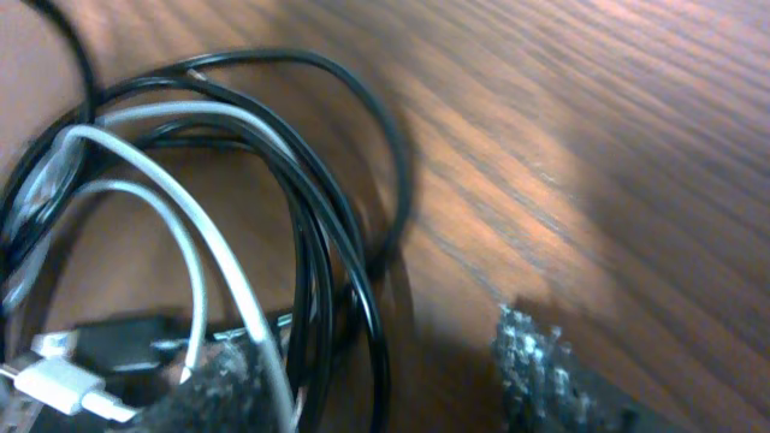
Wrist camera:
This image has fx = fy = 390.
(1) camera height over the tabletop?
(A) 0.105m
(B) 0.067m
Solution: A
